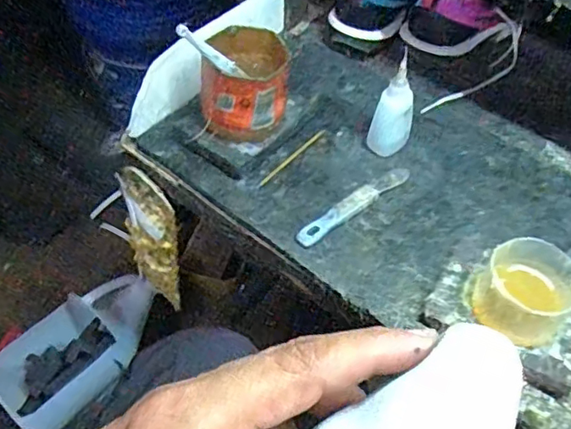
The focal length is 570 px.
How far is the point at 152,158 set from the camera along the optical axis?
22.14 inches

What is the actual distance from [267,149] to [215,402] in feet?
1.31

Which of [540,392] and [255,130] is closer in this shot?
[540,392]

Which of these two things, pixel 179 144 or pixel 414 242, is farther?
pixel 179 144

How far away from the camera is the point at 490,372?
0.561ft

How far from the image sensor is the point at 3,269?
1131 millimetres

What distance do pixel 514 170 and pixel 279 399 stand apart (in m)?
0.46

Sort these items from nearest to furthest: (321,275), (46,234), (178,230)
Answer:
(321,275) < (178,230) < (46,234)

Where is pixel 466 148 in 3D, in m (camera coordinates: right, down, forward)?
(0.179, -0.065, 0.564)

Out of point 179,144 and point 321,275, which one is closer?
point 321,275

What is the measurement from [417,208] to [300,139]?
0.14 m

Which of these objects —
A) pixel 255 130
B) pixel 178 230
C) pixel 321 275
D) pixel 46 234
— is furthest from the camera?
pixel 46 234

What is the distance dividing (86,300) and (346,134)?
508 mm

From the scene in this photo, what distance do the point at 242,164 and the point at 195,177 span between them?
0.05 metres

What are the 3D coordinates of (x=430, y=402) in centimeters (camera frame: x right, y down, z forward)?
(4.4, 5.7, 17.2)

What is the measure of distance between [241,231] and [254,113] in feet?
0.35

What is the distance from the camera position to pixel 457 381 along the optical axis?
6.77 inches

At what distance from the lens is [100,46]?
1090 mm

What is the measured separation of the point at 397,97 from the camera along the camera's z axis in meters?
0.53

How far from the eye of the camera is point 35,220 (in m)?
1.14

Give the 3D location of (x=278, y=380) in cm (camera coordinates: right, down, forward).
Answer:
(-0.2, 4.8, 16.7)

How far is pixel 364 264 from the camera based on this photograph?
486 mm

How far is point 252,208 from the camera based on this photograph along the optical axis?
0.51 metres
